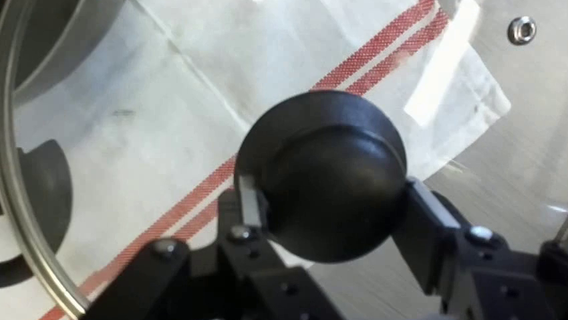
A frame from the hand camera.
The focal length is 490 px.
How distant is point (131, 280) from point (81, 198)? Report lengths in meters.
0.24 meters
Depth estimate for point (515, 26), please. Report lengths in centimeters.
31 centimeters
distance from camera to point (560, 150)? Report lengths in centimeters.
33 centimeters
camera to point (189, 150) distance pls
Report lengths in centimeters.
32 centimeters
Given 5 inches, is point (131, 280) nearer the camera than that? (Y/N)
Y
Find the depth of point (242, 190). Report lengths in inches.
6 inches
